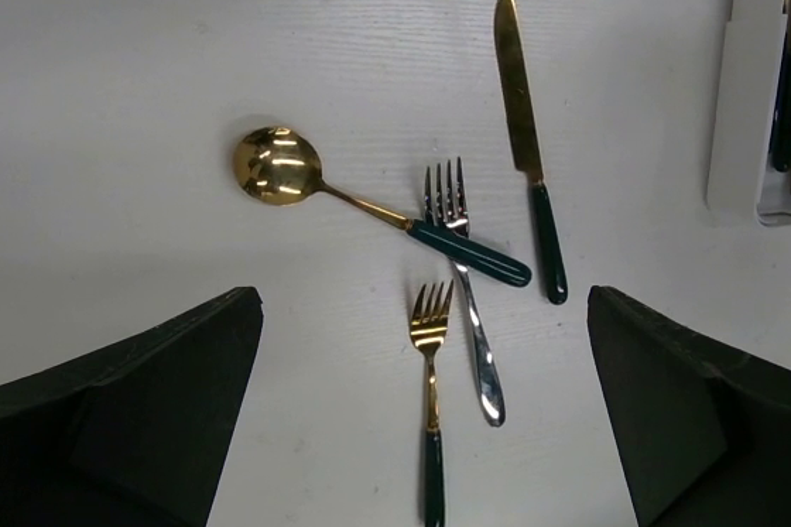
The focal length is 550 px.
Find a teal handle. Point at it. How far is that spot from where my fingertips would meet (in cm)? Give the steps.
Where the fingertips would meet: pixel (420, 298), depth: about 14.9 cm
Teal handle: pixel (461, 250), depth: about 32.3 cm
Forward = object depth - fingertip depth = 32.3 - 14.9 = 17.4 cm
Right of the fingertips: about 1.7 cm
Down from the fingertips: about -0.9 cm
Total distance = sqrt(forward^2 + right^2 + down^2) = sqrt(17.4^2 + 1.7^2 + (-0.9)^2) = 17.5 cm
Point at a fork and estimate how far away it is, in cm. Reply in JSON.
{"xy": [430, 315], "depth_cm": 33.9}
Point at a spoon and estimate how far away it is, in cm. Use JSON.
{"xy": [276, 163], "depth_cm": 27.6}
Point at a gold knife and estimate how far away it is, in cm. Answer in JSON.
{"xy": [509, 45], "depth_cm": 31.5}
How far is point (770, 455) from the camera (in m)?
0.067
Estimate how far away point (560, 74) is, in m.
0.332
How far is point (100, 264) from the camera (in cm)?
27.3
